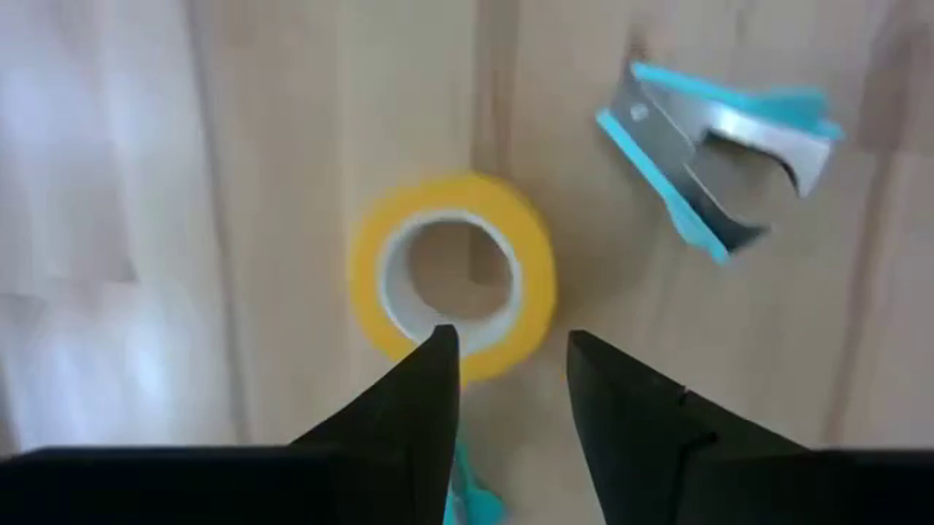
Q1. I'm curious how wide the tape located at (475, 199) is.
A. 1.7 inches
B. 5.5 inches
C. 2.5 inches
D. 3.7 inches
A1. C

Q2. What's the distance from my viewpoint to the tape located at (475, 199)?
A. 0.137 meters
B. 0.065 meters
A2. A

